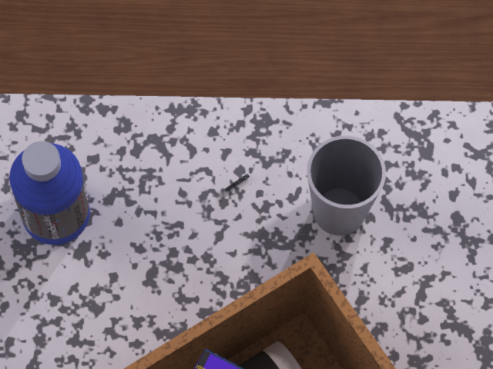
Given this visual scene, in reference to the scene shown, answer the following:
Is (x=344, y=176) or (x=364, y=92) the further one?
(x=364, y=92)

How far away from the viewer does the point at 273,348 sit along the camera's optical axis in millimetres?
1310

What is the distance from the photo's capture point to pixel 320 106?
144.9 cm

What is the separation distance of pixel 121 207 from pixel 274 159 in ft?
0.47

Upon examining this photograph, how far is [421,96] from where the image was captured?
240.3cm

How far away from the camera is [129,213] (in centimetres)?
140.8

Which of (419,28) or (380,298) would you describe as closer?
(380,298)

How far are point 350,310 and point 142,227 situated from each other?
237mm

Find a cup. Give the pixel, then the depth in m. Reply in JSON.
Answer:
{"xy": [344, 183], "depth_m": 1.405}

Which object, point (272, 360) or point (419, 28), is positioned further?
point (419, 28)

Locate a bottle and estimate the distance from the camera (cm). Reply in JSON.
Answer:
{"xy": [50, 193], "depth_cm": 131.0}

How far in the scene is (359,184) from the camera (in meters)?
1.39

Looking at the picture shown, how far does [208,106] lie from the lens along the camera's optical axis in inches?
57.01

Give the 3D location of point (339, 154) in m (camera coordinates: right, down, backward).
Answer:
(0.079, -0.025, -1.362)

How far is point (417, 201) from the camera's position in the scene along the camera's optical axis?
141.5 cm

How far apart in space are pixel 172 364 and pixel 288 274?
11.5 cm

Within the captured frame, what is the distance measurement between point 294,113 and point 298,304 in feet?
0.64

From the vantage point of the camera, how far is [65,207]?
132.7 centimetres

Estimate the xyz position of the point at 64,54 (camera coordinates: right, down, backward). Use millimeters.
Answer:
(-274, -197, -2423)
